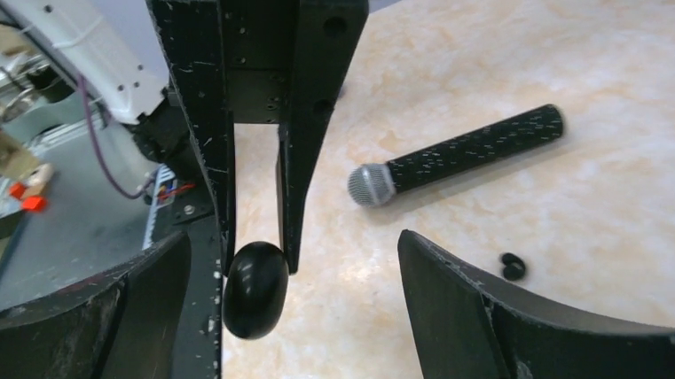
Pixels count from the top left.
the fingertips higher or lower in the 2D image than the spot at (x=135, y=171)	lower
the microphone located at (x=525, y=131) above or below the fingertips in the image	above
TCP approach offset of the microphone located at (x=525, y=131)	21.8 cm
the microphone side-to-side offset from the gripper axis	23.3 cm right
